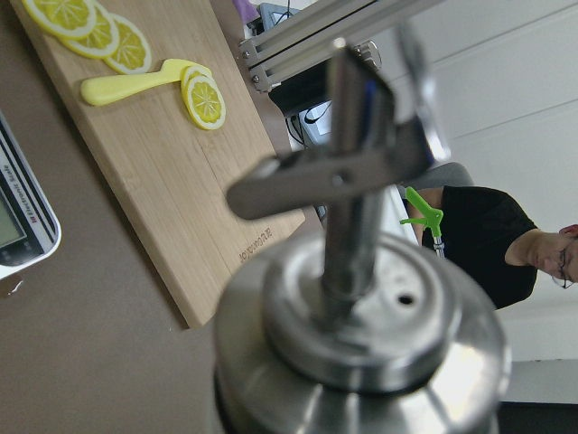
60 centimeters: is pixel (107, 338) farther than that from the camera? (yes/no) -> No
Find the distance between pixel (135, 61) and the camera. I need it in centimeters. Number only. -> 38.4
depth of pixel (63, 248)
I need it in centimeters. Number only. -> 31.2
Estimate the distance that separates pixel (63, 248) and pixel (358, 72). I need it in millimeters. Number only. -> 283
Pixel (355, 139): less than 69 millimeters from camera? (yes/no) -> No
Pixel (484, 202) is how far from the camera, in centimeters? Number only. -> 147.8
